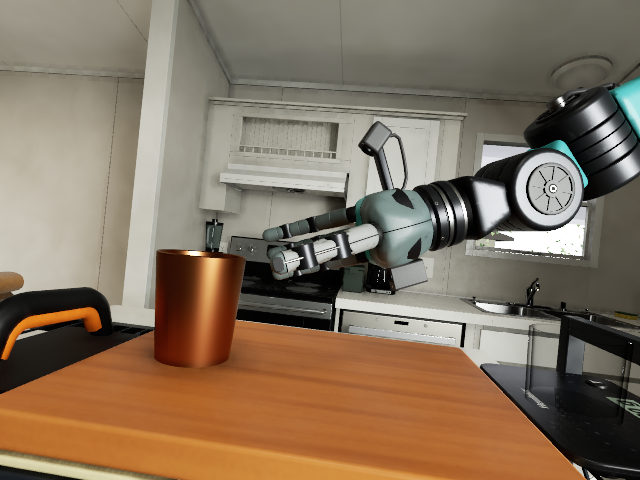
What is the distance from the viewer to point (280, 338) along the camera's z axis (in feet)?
1.344

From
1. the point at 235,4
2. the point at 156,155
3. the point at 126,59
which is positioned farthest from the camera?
the point at 126,59

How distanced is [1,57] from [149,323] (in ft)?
9.499

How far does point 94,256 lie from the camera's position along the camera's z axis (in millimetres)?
2812

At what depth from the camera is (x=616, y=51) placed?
2063 mm

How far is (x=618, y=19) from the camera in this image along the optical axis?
186.8 centimetres

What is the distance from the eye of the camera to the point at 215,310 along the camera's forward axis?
302 mm

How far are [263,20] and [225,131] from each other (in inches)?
25.72

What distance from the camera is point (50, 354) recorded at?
0.344 m

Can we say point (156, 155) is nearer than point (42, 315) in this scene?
No

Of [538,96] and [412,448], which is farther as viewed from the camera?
[538,96]

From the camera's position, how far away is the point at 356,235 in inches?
11.45

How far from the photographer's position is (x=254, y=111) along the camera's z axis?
2.384 m

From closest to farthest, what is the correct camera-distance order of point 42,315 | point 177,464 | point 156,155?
point 177,464, point 42,315, point 156,155

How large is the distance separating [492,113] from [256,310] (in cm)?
193.9

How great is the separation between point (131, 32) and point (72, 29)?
0.384 metres

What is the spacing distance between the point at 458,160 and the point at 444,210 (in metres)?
2.425

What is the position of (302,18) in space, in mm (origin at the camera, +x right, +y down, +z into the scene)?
(-94, -1186, 2098)

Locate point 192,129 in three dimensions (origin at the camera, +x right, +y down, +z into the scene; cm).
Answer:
(-72.7, -63.0, 223.4)

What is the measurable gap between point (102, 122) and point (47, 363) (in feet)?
9.791

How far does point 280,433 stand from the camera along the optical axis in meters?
0.212

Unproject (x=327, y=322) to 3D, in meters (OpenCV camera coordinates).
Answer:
(0.038, 0.421, 1.998)

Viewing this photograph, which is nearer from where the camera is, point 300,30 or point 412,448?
point 412,448
